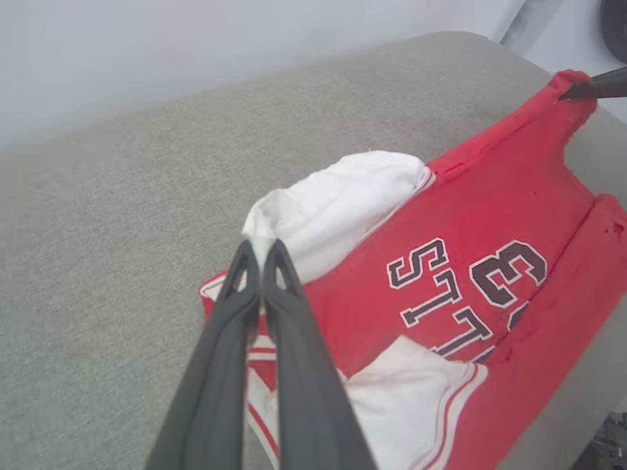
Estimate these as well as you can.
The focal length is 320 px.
| Distance (the white cloth at (337,202), the surface at (66,410)) | 8.7 in |
| further back: the surface at (184,206) or the white cloth at (337,202) | the surface at (184,206) |
| the surface at (626,217) distance from viewpoint | 14.5 in |
| the surface at (47,42) depth | 14.3 in |
| the surface at (472,297) distance from lens | 11.5 in |
